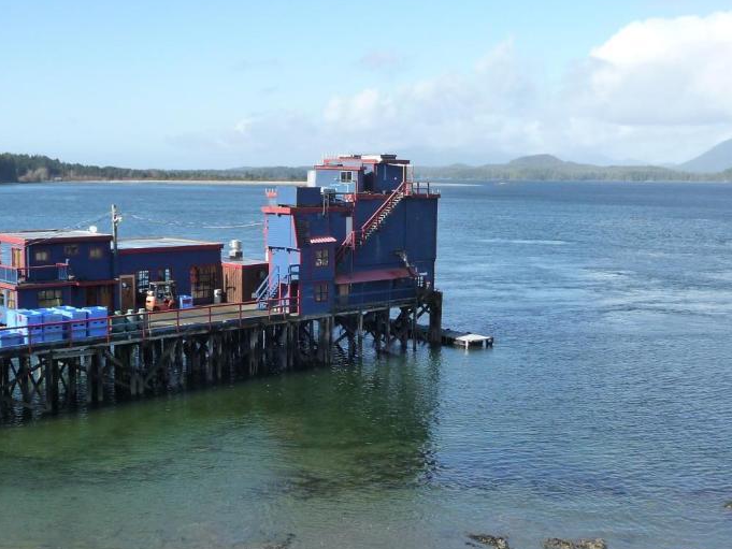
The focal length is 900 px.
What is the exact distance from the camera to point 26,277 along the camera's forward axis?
38865mm

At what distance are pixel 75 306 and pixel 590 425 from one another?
23348mm

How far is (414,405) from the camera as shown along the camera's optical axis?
135 ft

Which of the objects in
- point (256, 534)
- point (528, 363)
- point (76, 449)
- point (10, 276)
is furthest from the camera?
point (528, 363)

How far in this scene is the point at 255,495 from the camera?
2901 centimetres

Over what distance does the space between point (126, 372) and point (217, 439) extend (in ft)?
26.2

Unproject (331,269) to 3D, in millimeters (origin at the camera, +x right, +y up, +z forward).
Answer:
(-1856, 285, 48176)

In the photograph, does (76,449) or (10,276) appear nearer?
(76,449)

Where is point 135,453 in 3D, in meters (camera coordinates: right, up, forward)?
(-8.48, -6.62, 32.85)

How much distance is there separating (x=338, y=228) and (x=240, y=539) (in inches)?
1005

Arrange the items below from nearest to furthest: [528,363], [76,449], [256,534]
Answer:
[256,534] < [76,449] < [528,363]

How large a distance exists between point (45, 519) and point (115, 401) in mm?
13966

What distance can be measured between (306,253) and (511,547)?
2381 cm

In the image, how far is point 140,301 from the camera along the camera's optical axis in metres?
44.3

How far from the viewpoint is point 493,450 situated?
3485cm

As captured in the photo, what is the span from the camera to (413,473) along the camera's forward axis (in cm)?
3206

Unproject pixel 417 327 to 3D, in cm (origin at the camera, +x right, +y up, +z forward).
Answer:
(309, -319, 5502)

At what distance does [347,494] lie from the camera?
29.5 metres

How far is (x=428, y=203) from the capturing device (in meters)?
54.7

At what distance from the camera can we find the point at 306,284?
46.9m

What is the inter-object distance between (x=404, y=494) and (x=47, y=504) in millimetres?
11330

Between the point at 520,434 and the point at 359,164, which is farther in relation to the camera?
the point at 359,164

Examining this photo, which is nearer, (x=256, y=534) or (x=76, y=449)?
(x=256, y=534)
